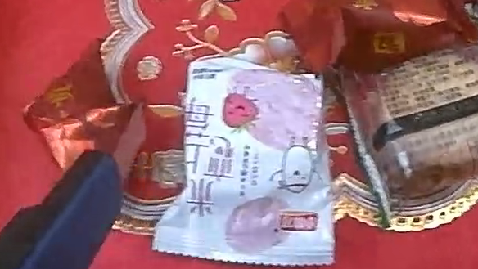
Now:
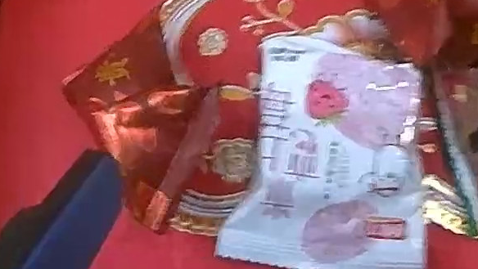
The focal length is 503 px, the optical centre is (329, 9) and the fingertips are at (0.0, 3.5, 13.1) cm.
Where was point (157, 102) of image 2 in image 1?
[94, 118]
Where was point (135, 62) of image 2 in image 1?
[78, 86]
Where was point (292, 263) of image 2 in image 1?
[218, 255]
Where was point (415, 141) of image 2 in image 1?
[322, 143]
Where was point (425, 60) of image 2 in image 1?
[327, 70]
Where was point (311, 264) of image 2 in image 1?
[234, 255]
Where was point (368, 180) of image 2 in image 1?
[278, 178]
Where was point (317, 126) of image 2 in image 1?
[232, 133]
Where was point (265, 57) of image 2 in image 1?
[190, 77]
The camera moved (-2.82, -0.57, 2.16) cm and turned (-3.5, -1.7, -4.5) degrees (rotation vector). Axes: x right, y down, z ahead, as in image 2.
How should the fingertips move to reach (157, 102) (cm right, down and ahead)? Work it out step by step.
Match in image 1: (94, 118)
Lens distortion: too large to triangulate
Estimated depth ≈ 13.9 cm
Right of the camera ≈ -5.0 cm
Down from the camera ≈ 2.7 cm
From the fingertips = (right, down, depth) − fingertips = (-5.0, 2.7, 13.9) − (0.0, 3.5, 13.1) = (-5.0, -0.8, 0.8) cm
Between the fingers? maybe
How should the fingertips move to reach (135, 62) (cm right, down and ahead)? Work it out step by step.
Match in image 1: (78, 86)
Lens distortion: too large to triangulate
Estimated depth ≈ 15.0 cm
Right of the camera ≈ -6.1 cm
Down from the camera ≈ 1.7 cm
From the fingertips = (right, down, depth) − fingertips = (-6.1, 1.7, 15.0) − (0.0, 3.5, 13.1) = (-6.1, -1.8, 1.9) cm
Between the fingers? no
